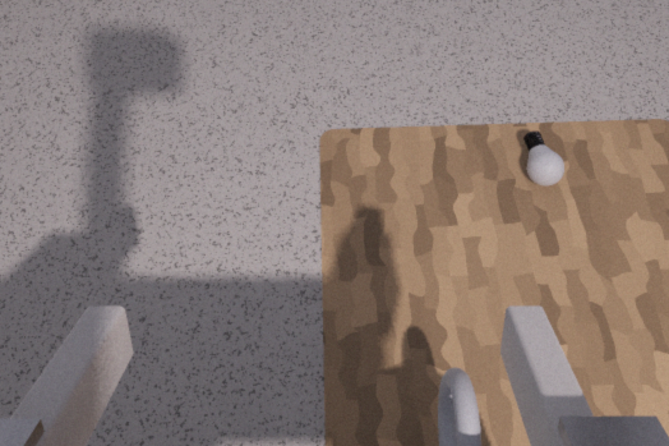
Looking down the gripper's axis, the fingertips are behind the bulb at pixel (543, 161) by 19.8 cm.
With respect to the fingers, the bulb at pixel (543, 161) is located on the right.
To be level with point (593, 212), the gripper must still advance 19.1 cm.
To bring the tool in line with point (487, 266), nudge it right.
